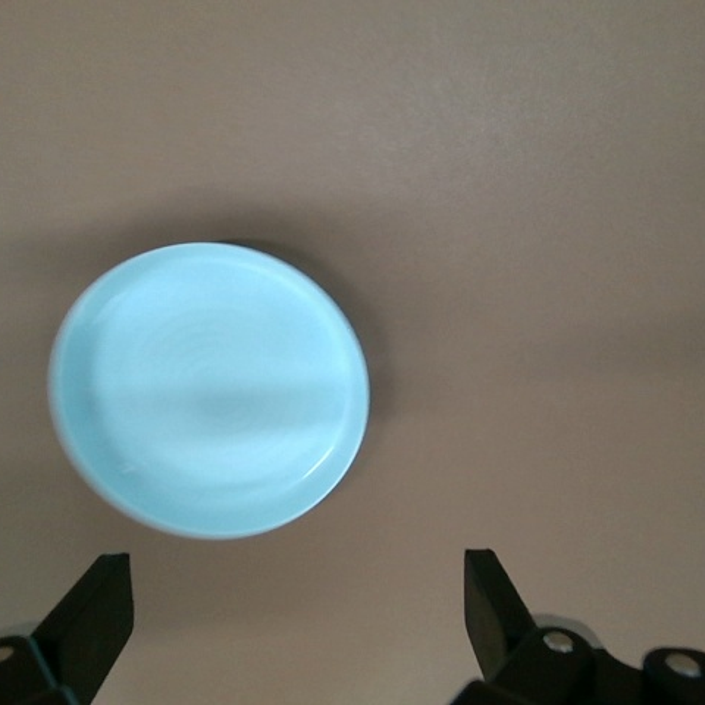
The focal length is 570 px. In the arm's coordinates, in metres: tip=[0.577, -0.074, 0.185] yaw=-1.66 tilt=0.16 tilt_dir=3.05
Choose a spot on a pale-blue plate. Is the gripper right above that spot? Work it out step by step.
Pale-blue plate: pixel (209, 373)
Spot straight below the gripper: (314, 371)
Gap right in the image: about -0.063 m
Gap up in the image: about -0.003 m
Image right, in the arm's axes = (cos(yaw), sin(yaw)) = (cos(-1.66), sin(-1.66)) = (-0.089, -0.996)
Image up, in the arm's axes = (-sin(yaw), cos(yaw)) = (0.996, -0.089)
Move = gap right * image right + gap up * image up = -0.063 * (-0.089, -0.996) + (-0.003) * (0.996, -0.089) = (0.003, 0.063) m
Goal = tip + move = (0.577, -0.074) + (0.003, 0.063) = (0.580, -0.011) m
Distance to move = sqrt(0.003^2 + 0.063^2) = 0.063 m
Lined up (within 0.02 m)? 0.063 >= 0.02, so no
